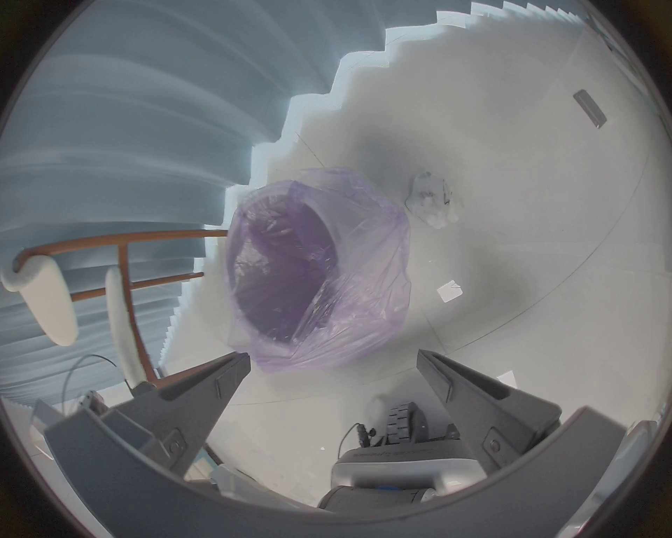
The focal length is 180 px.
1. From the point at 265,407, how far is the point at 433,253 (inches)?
Looks like 36.0 inches.
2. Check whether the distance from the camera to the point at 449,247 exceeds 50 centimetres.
no
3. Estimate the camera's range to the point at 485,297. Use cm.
Its depth is about 30.7 centimetres.
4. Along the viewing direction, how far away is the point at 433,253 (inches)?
That's 13.7 inches.
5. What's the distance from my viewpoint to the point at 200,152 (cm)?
That's 34.2 centimetres.
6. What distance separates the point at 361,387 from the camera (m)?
Its depth is about 0.455 metres.
